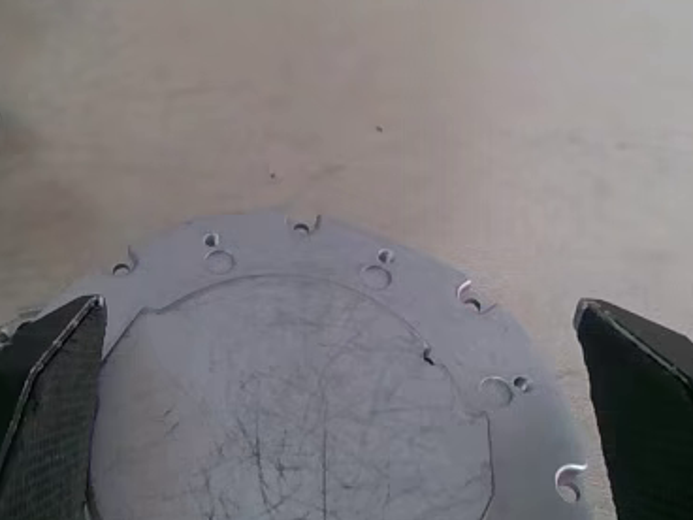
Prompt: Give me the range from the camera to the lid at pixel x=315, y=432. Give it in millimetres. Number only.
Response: 97

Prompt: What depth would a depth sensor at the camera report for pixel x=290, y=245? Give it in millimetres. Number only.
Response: 112

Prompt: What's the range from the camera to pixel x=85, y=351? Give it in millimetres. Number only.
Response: 94

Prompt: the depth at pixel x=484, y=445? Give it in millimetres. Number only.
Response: 98

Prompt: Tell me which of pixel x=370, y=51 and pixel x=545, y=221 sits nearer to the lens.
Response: pixel x=545, y=221

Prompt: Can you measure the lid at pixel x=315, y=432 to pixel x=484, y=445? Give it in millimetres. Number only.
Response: 21

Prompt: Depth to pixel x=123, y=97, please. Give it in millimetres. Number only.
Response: 188

